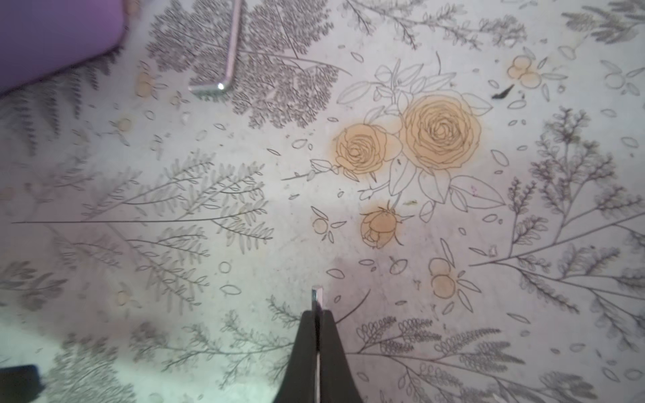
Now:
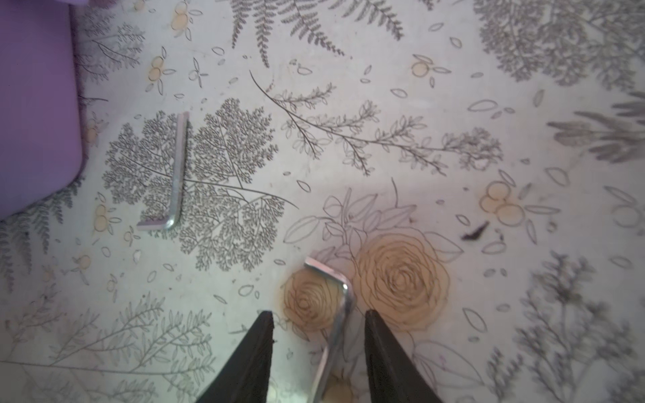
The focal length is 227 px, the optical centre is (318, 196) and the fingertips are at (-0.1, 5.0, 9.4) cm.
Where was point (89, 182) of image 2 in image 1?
[130, 52]
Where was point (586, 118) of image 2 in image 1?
[589, 11]
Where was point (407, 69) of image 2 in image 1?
out of view
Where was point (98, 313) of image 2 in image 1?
[141, 170]
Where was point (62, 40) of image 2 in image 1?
out of view
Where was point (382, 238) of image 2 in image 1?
[426, 98]
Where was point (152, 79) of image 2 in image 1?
out of view
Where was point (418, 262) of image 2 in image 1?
[456, 116]
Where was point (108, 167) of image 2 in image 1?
[152, 38]
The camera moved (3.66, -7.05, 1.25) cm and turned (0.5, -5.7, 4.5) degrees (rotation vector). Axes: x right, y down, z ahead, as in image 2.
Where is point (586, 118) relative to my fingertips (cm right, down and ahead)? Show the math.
Match in image 1: (589, 11)
Lens distortion: small
With the camera's turn undone = (589, 11) rotated by (-0.5, 5.7, -4.5) degrees = (630, -35)
Disparity in y = -35 - 118 = -153 px
Pixels from centre = -35 - 196 = -231 px
Depth = (focal length * move down - pixels from centre * move ahead) / disparity = (227 * (-7.05) - (-231) * 1.25) / (-153) = (-1600.35 - (-288.75)) / (-153) = -1311.6 / (-153) = 8.6 cm
Right of the camera ~ 10.2 cm
Down from the camera ~ -2.8 cm
Offset = (right, down, depth) - fingertips = (10.2, -2.8, 8.6) - (-0.1, 5.0, 9.4) = (10.3, -7.8, -0.8) cm
Between the fingers? no
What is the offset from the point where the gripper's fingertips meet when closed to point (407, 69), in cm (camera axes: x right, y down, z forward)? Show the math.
Match in image 1: out of view, so can't triangulate
Estimated depth ~ 11.0 cm
Right of the camera ~ 4.3 cm
Down from the camera ~ -5.8 cm
Offset = (right, down, depth) - fingertips = (4.3, -5.8, 11.0) - (-0.1, 5.0, 9.4) = (4.4, -10.8, 1.6) cm
Between the fingers? no
